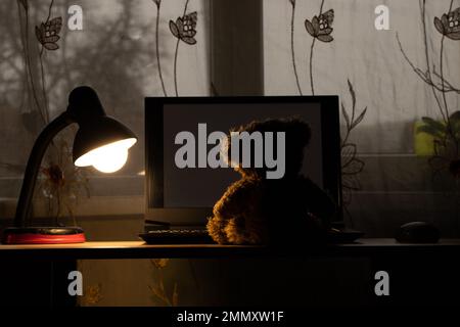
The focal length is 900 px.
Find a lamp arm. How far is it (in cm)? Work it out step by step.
Pixel: (36, 165)
Endpoints: (14, 225), (64, 111)
Size in pixels = √((64 - 14)² + (225 - 111)²) = 124 px
True size ≈ 25.5 cm
Depth = focal length × true size / size in pixels = 900 × 25.5 / 124 = 185.1 cm
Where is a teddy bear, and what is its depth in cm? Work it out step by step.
Pixel: (273, 196)
Endpoints: (250, 243), (307, 123)
Size in pixels = √((307 - 250)² + (243 - 123)²) = 133 px
True size ≈ 25.1 cm
Depth = focal length × true size / size in pixels = 900 × 25.1 / 133 = 169.8 cm
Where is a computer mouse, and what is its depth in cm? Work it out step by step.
Pixel: (418, 233)
Endpoints: (397, 233), (439, 233)
Size in pixels = 439 - 397 = 42 px
True size ≈ 8.2 cm
Depth = focal length × true size / size in pixels = 900 × 8.2 / 42 = 175.7 cm
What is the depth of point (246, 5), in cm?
212.6
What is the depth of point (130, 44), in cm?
210.2
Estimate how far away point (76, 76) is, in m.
2.092
